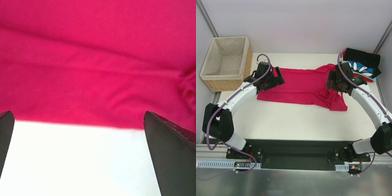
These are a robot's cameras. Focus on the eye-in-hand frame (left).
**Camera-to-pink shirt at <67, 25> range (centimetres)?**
27.1

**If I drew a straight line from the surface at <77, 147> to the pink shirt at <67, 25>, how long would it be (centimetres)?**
16.8

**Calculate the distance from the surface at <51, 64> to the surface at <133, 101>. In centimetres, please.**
14.0

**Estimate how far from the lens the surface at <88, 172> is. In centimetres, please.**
33.7

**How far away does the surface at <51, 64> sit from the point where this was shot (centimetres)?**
26.9

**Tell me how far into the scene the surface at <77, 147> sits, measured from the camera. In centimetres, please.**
31.7

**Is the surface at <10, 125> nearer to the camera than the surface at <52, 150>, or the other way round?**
surface at <10, 125>

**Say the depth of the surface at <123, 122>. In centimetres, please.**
33.8

